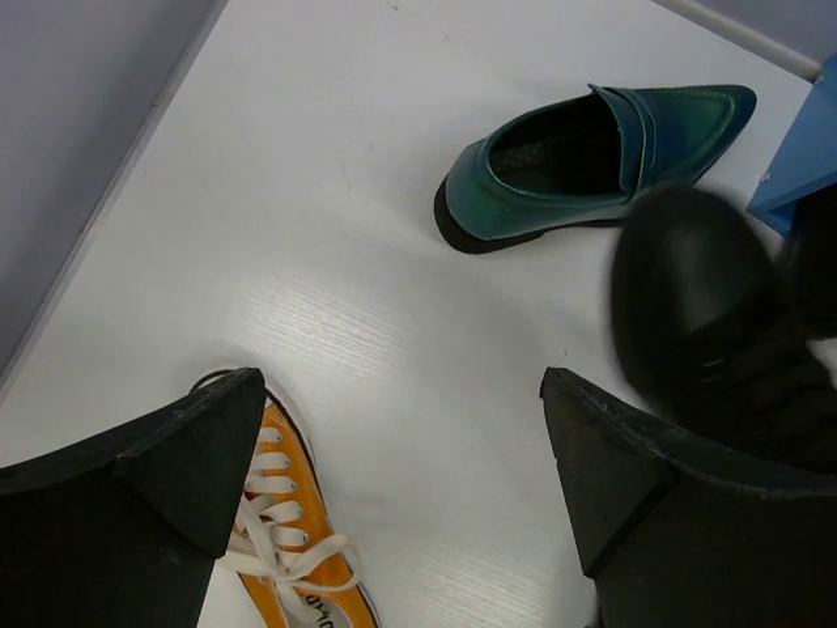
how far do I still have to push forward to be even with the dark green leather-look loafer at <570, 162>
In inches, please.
10.9

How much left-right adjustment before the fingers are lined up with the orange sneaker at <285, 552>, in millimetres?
left 80

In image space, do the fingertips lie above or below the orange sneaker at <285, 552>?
above

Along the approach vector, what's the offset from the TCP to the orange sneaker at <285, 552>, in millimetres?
7

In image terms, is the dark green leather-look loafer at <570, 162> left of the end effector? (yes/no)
no

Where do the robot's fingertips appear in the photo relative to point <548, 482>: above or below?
above

